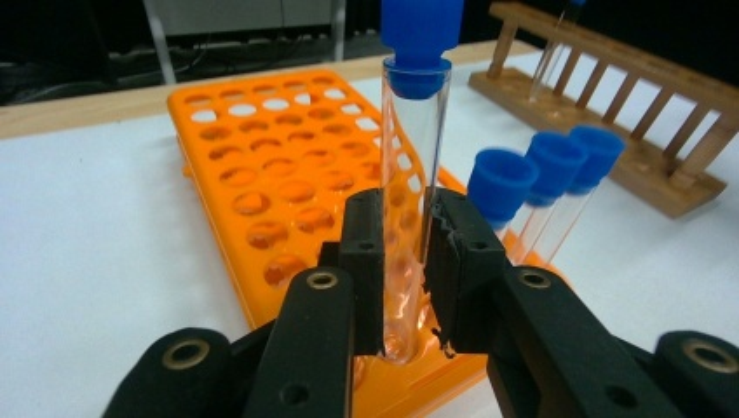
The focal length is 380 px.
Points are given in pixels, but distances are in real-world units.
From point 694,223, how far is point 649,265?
7.7 cm

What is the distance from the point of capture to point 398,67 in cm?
6.5

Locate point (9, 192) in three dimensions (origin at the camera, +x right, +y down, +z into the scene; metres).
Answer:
(-0.224, -0.011, 0.234)

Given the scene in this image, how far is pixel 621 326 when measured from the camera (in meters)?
0.207

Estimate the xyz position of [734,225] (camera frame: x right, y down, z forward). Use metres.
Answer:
(0.276, 0.012, 0.284)

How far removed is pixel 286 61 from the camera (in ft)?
6.382

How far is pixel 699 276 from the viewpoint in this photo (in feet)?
0.793

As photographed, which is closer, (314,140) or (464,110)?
(314,140)

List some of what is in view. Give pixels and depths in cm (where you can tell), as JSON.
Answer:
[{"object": "orange rack", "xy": [264, 157], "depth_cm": 20.8}, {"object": "clear test tube", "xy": [415, 147]}]

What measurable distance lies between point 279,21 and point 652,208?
5.548 feet

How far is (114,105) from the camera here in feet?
1.172

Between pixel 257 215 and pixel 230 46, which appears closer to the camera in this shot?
pixel 257 215

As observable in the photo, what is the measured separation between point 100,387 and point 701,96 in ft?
1.240

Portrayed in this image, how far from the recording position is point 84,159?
26.5 cm

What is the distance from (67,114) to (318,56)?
1.855 m

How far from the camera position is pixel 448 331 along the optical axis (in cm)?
8.2

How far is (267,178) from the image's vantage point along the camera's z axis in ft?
0.637

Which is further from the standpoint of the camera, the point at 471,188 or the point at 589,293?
the point at 589,293
